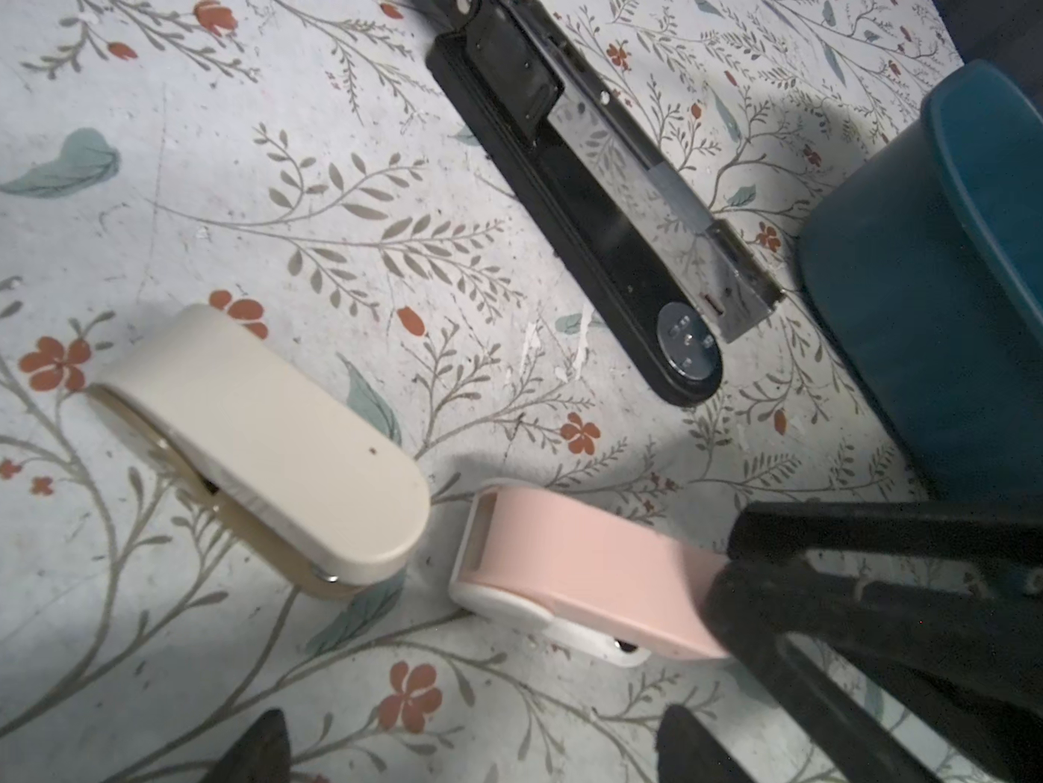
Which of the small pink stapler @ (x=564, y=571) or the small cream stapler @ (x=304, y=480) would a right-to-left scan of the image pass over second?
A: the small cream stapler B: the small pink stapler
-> A
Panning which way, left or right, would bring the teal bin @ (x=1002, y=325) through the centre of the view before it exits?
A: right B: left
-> A
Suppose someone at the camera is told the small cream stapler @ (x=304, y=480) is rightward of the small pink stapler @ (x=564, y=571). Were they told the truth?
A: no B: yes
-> A
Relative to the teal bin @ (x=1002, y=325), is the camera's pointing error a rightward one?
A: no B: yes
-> A
